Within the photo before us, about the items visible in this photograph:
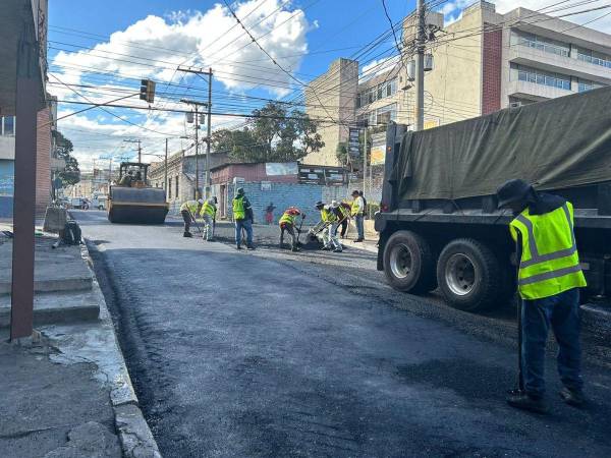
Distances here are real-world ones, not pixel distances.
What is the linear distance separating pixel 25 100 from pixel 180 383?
2.87 metres

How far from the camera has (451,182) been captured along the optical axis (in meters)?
7.17

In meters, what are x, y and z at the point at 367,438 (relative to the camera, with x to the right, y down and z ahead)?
(0.39, 1.31, 3.22)

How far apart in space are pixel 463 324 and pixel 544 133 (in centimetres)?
241

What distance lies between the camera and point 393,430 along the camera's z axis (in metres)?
3.35

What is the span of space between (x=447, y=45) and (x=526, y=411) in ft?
124

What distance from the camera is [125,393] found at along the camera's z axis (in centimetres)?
361

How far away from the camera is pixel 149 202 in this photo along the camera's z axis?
2319 centimetres

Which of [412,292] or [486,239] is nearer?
[486,239]

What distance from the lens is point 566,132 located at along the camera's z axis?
565cm

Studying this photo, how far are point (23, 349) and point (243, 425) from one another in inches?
94.0

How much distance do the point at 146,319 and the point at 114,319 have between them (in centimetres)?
38

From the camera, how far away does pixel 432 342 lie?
541 centimetres

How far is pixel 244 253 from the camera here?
42.1ft

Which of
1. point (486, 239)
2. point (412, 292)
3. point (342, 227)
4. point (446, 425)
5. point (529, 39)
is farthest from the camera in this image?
point (529, 39)

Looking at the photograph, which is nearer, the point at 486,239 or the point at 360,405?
the point at 360,405

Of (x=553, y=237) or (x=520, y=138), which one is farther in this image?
(x=520, y=138)

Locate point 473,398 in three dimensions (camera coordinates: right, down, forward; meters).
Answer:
(1.28, 1.29, 3.92)

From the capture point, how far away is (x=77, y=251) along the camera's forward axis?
1066 centimetres

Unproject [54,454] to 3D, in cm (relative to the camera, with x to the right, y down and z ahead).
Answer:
(-134, 120, 274)

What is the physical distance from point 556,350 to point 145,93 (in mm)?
18666

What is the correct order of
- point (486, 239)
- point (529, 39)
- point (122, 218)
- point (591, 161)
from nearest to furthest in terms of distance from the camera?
point (591, 161)
point (486, 239)
point (122, 218)
point (529, 39)

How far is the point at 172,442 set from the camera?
10.3 feet
